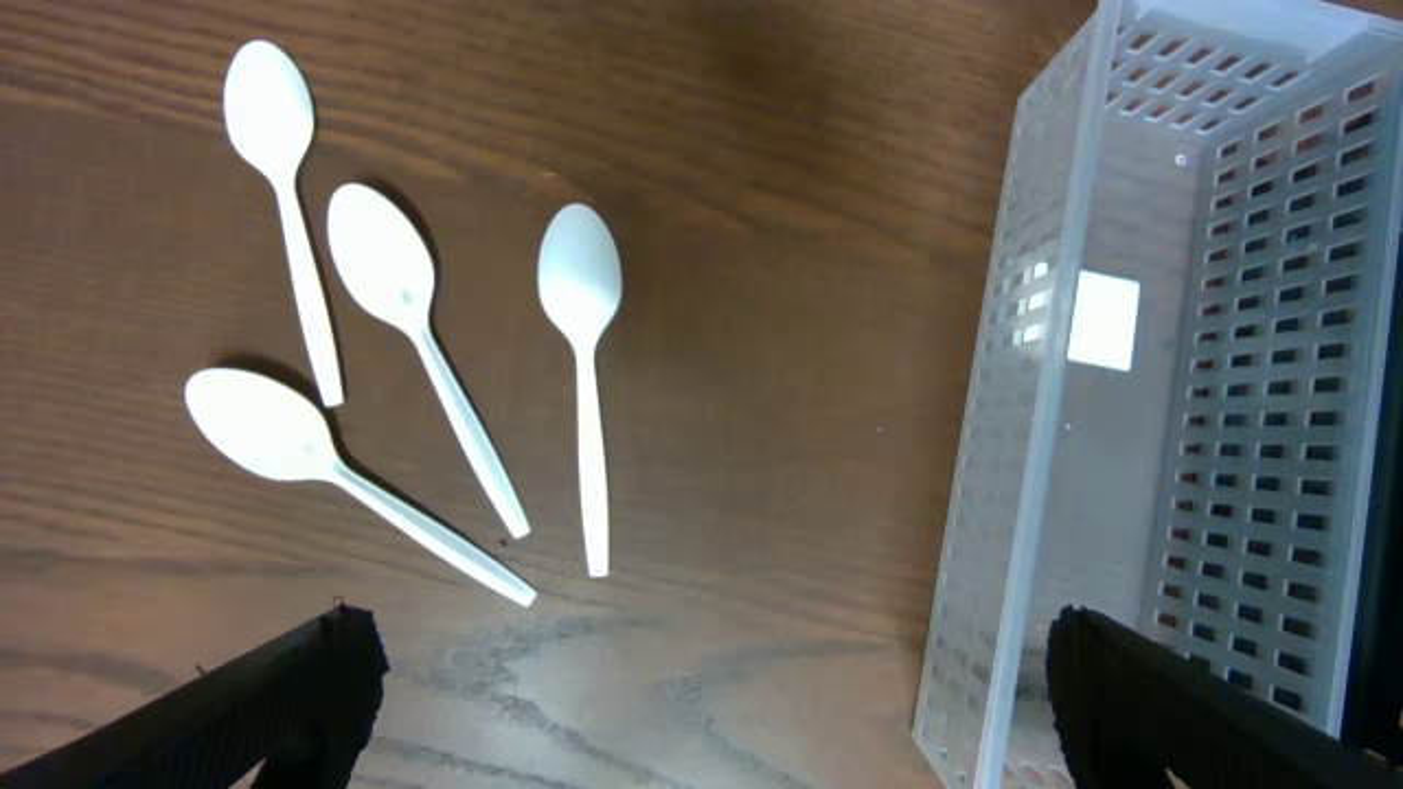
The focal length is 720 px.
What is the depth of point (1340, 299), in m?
0.276
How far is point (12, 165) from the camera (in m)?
0.305
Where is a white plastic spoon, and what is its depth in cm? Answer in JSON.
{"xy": [378, 244], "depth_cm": 31.1}
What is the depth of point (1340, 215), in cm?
28.3
